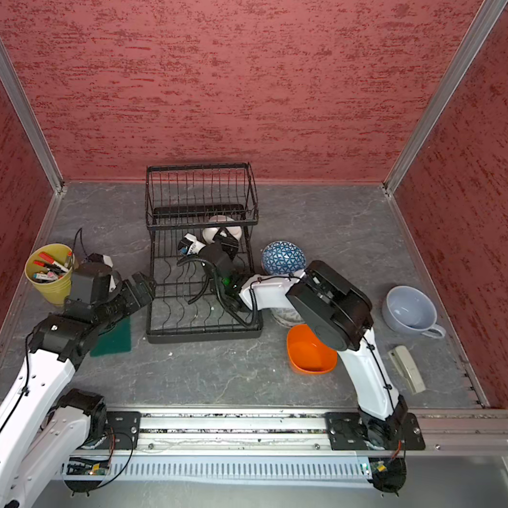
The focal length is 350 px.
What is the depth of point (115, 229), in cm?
110.9
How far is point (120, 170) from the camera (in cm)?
123.9
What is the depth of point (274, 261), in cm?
98.0
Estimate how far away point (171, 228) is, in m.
0.811
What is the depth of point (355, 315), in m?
0.565
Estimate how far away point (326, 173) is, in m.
1.242
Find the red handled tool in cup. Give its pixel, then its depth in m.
(53, 267), 0.903 m
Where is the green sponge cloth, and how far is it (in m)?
(113, 340), 0.873 m
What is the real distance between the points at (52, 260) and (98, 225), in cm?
24.2
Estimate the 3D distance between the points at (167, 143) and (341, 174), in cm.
62.7
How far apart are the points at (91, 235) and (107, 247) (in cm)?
7.2
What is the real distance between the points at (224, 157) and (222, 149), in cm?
3.5
